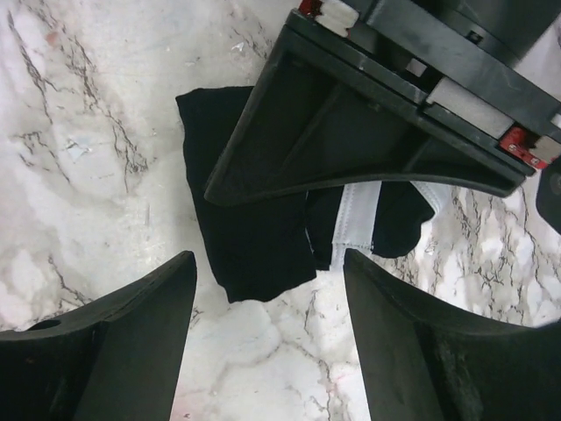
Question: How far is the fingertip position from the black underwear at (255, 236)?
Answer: 31 millimeters

